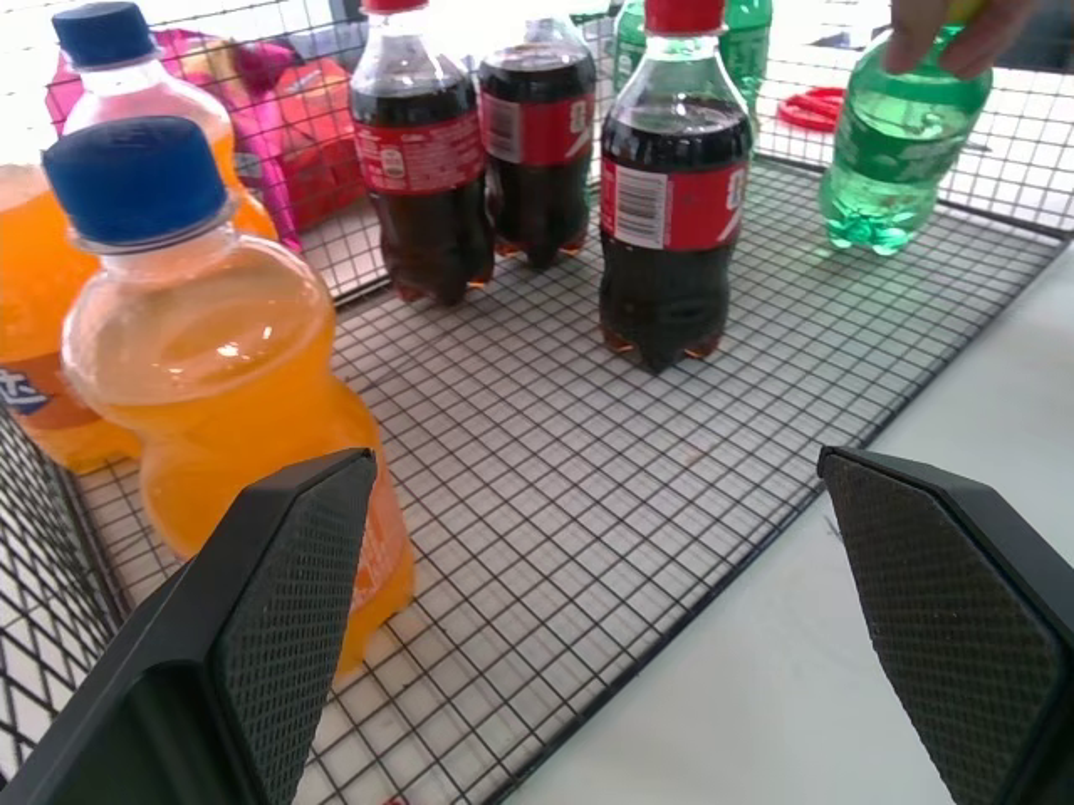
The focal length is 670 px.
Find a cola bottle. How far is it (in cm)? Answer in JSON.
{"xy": [677, 138], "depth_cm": 25.0}
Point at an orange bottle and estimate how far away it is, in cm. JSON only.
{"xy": [198, 334], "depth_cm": 13.7}
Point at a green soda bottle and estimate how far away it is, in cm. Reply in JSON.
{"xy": [903, 124], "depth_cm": 32.7}
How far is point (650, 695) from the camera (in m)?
0.202
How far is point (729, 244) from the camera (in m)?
0.276
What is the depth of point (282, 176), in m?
0.411
